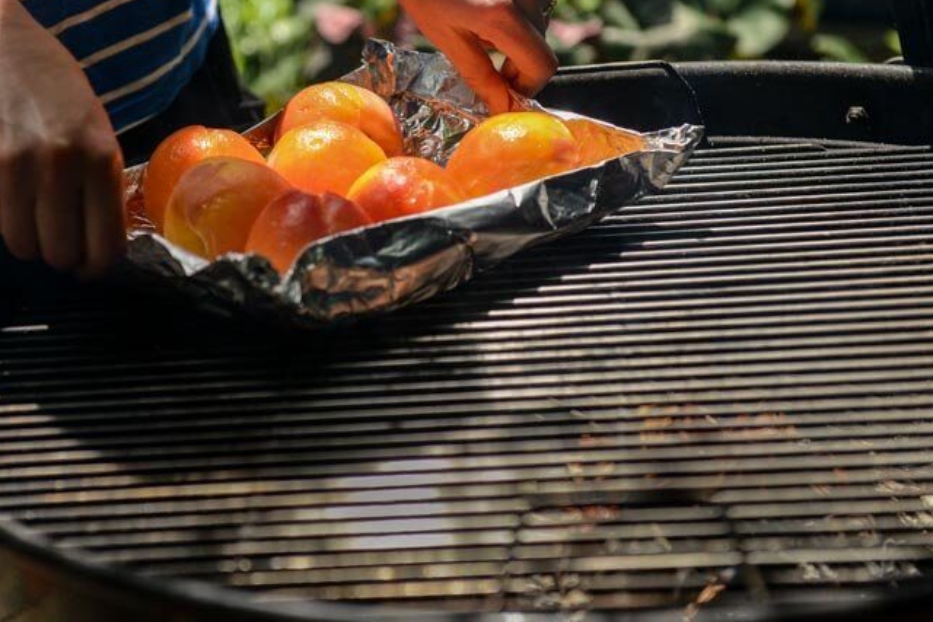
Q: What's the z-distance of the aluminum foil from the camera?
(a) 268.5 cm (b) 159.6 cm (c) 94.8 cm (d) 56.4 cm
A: (c) 94.8 cm
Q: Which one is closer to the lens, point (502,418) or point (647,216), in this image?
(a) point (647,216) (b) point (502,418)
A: (b) point (502,418)
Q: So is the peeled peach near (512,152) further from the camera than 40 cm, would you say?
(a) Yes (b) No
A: (a) Yes
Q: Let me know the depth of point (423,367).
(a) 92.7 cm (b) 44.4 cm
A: (a) 92.7 cm
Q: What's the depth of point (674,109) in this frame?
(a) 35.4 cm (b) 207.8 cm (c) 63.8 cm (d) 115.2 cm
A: (d) 115.2 cm
